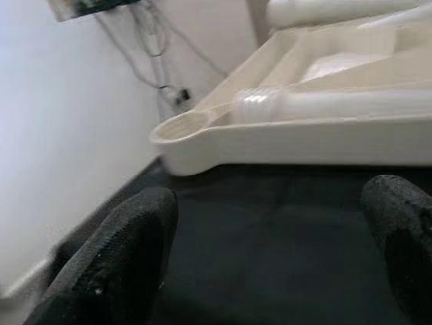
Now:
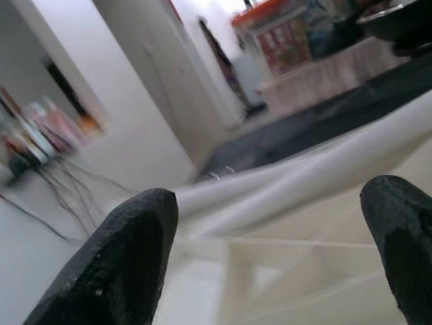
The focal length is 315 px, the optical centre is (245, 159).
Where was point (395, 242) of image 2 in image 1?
on the gripper
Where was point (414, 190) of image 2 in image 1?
on the gripper
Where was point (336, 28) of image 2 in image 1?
out of view
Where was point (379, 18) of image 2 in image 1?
out of view
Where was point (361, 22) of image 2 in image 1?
out of view
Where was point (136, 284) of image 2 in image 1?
on the gripper
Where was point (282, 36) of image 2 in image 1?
out of view
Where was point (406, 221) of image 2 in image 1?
on the gripper
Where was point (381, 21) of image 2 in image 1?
out of view
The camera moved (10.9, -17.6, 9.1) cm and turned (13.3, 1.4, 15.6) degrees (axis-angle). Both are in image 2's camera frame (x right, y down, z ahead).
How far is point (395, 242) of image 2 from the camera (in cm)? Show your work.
Same point in image 1: it moves with the camera, so can't triangulate
Estimated depth: about 8.1 cm
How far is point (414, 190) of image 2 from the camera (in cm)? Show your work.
Same point in image 1: it moves with the camera, so can't triangulate
Estimated depth: about 8.2 cm
